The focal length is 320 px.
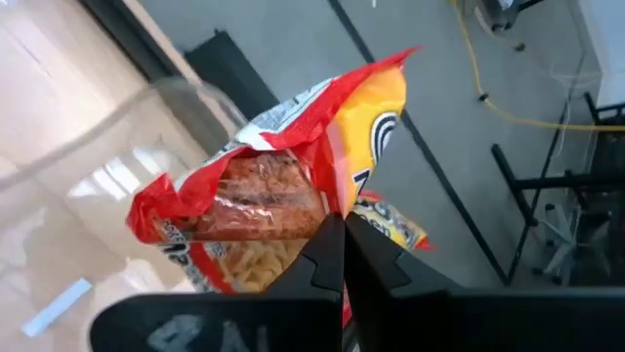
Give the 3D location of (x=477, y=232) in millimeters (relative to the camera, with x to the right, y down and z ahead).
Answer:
(1125, 377, 2141)

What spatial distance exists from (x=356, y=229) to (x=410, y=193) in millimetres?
1767

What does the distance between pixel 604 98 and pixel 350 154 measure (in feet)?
16.92

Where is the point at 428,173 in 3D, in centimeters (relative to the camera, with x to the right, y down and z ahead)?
(69.5, -1.7, 188.0)

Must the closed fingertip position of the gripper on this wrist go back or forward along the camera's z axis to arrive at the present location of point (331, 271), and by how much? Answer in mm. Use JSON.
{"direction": "back", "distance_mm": 44}

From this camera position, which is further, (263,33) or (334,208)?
(263,33)

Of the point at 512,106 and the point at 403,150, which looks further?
the point at 512,106

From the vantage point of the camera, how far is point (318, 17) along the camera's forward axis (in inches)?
57.57

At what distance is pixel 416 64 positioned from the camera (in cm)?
192.2

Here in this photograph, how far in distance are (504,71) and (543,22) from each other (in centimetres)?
121.6

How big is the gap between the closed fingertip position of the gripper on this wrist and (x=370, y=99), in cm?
4.6

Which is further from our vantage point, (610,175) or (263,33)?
(610,175)

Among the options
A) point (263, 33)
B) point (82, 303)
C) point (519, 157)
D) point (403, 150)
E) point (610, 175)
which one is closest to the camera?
point (82, 303)

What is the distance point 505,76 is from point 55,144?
10.215ft

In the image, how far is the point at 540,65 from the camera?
3.10m

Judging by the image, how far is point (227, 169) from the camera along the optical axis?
0.11 meters

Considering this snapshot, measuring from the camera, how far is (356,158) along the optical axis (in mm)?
105

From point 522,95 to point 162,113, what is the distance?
10.857ft

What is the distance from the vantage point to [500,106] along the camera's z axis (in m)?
2.52

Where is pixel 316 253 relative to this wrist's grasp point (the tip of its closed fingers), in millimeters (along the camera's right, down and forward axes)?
(-9, -1, -36)

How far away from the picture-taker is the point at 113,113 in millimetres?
226

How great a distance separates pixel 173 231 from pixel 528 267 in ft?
10.20

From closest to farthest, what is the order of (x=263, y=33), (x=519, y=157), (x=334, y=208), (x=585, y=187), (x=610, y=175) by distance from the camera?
(x=334, y=208) → (x=263, y=33) → (x=610, y=175) → (x=585, y=187) → (x=519, y=157)

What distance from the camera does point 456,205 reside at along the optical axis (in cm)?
202.9

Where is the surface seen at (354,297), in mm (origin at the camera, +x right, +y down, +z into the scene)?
(12, 33, 85)

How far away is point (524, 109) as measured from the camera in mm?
2784

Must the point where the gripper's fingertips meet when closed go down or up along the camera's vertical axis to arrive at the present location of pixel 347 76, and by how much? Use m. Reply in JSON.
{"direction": "up", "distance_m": 0.054}
